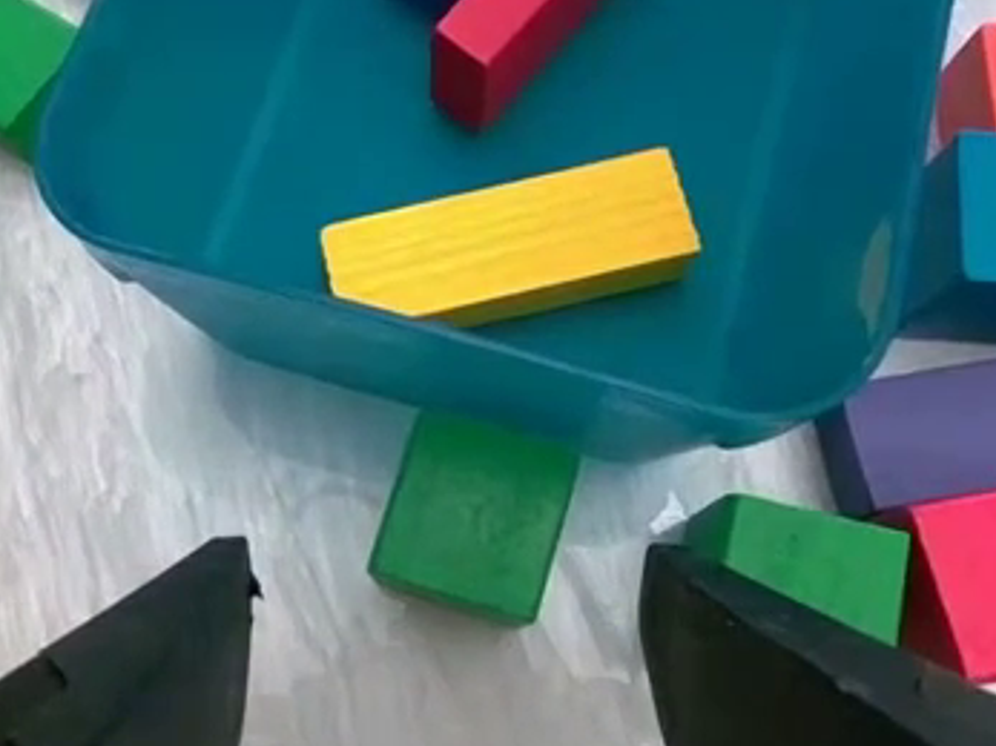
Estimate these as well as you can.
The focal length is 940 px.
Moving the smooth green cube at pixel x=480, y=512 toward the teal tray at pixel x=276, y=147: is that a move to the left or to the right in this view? left
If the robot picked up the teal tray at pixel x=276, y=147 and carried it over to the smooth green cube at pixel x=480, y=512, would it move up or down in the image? down
